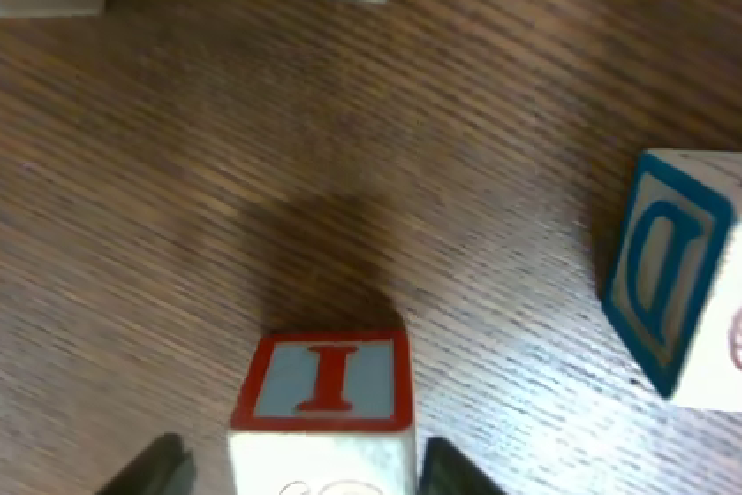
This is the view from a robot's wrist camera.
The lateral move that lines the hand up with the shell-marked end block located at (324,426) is 4 millimetres right.
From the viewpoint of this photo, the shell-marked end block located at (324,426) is 87 millimetres away.
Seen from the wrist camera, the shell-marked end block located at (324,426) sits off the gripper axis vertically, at 11 millimetres up.
